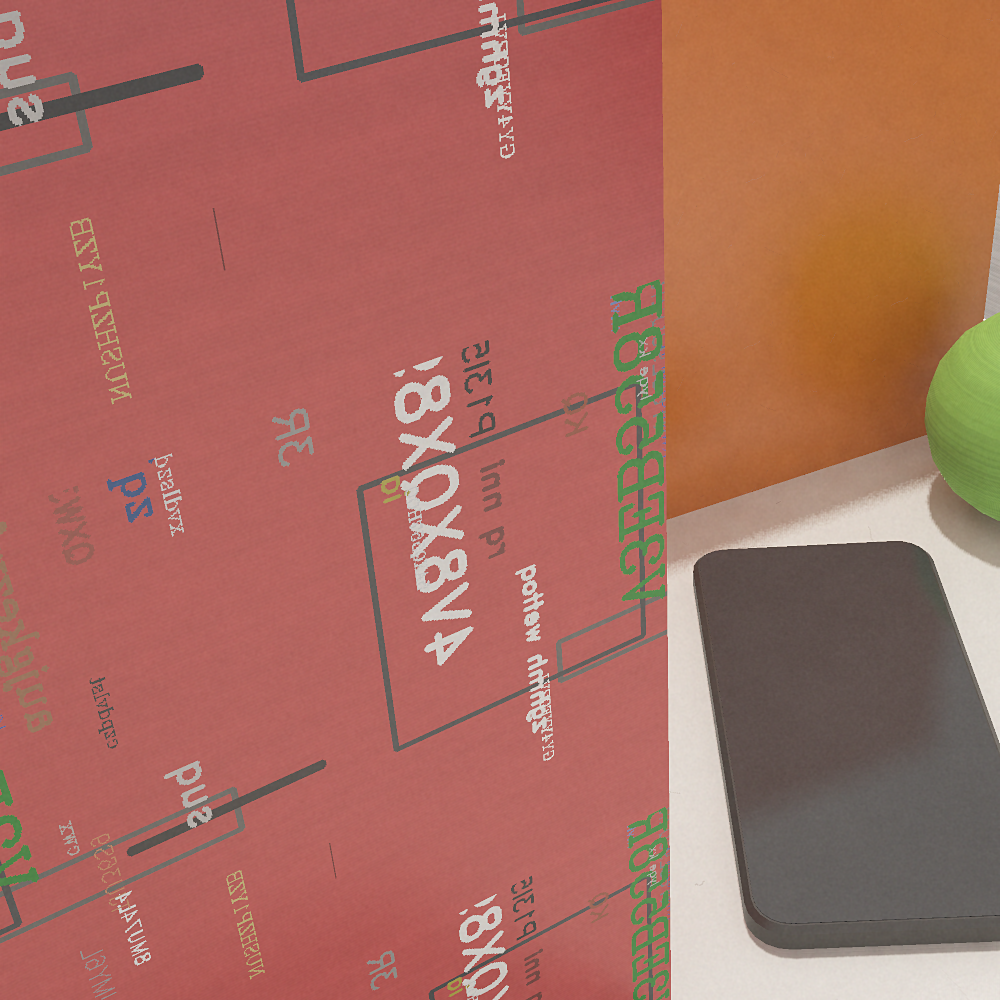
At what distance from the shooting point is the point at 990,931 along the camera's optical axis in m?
0.364

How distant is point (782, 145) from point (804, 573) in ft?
0.410

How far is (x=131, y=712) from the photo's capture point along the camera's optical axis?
23.8 cm

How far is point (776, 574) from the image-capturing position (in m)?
0.472

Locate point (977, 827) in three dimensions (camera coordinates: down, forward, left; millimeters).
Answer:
(79, 385, -116)

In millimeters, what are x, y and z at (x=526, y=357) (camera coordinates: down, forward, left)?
(-22, 247, -4)

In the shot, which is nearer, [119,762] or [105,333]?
[105,333]

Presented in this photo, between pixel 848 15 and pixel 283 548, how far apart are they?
0.925 feet

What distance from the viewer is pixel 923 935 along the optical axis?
0.364 metres

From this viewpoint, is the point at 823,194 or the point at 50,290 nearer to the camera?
the point at 50,290

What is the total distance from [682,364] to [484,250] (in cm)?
25.7

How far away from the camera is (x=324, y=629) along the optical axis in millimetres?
251

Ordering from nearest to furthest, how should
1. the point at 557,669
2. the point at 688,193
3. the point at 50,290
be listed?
the point at 50,290, the point at 557,669, the point at 688,193

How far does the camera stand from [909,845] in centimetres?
38.2

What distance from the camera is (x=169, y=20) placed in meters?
0.192

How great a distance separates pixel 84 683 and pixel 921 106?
1.100 feet

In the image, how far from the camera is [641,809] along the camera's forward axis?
31.7 cm

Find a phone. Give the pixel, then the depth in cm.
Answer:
[850, 747], 41.1 cm
